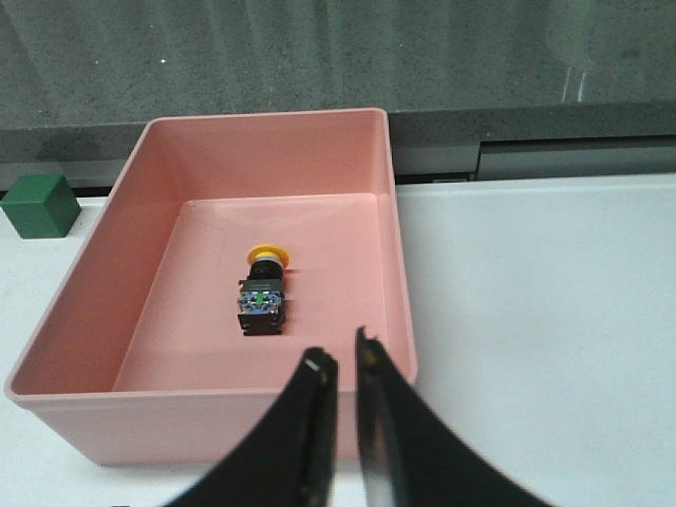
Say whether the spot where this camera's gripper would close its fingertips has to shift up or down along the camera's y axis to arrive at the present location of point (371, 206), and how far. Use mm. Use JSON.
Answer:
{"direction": "up", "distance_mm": 70}

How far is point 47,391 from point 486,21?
663 millimetres

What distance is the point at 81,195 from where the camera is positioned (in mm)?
614

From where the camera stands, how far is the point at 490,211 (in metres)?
0.554

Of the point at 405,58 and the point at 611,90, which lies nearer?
the point at 611,90

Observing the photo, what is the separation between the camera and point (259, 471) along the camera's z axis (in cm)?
6.9

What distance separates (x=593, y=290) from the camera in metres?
0.466

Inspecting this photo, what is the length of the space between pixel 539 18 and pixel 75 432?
2.323ft

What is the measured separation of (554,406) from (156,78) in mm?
543

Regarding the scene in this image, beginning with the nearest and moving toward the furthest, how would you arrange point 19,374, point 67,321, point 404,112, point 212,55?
point 19,374
point 67,321
point 404,112
point 212,55

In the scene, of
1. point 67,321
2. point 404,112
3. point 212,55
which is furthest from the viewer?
point 212,55

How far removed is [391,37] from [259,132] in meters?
0.263

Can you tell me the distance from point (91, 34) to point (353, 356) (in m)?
0.619

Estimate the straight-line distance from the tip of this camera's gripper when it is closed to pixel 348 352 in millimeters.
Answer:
315

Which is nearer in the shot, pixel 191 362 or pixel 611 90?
pixel 191 362

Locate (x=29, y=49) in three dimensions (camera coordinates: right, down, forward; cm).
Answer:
(-41.6, -26.2, 71.5)

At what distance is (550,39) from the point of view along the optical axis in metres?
0.647

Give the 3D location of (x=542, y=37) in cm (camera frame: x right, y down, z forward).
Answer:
(25.9, -25.4, 65.4)

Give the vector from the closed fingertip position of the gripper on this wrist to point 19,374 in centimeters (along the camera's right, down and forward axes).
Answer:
(-19.0, 4.7, 19.5)

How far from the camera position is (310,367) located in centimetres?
10.0

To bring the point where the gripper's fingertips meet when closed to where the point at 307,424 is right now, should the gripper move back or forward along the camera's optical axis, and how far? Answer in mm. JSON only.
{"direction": "back", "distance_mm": 35}

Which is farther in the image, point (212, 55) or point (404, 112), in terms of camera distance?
point (212, 55)

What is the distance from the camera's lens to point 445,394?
1.305 ft

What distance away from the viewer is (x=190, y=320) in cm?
46.0

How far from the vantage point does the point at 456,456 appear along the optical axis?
71mm

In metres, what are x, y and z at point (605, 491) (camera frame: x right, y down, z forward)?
(0.176, 0.162, 0.340)

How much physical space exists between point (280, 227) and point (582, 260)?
11.72 inches
